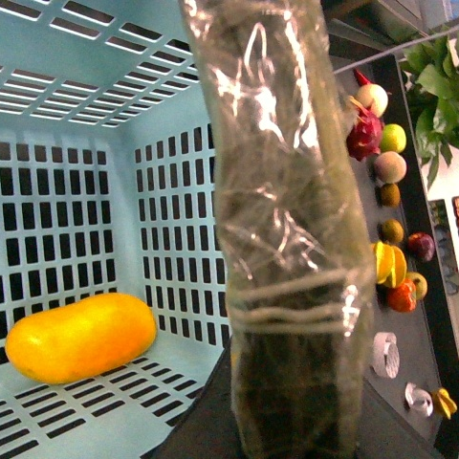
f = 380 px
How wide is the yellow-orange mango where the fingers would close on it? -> 5.9 cm
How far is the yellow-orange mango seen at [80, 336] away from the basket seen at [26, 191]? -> 12.1 cm
